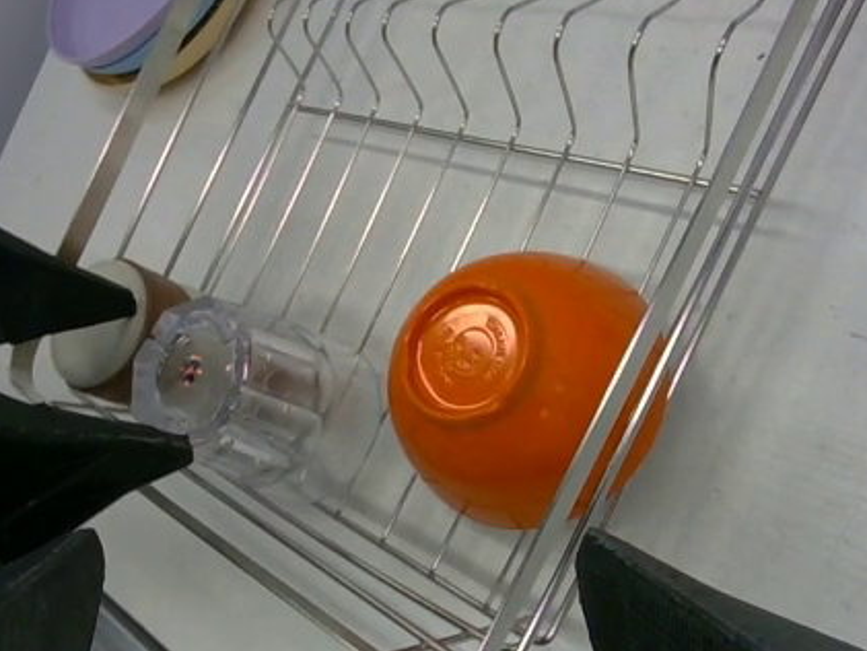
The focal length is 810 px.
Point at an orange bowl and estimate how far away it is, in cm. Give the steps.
Location: (505, 357)
Edges: (439, 494), (555, 253)
Apparent span = √((555 - 439)² + (494 - 253)²) = 267 px
Real span ≈ 10.3 cm
Depth = focal length × real span / apparent span = 810 × 10.3 / 267 = 31.2 cm
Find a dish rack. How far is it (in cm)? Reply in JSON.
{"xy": [583, 83], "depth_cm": 38.8}
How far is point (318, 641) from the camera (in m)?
0.401
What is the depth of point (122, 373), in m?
0.377
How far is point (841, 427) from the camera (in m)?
0.290
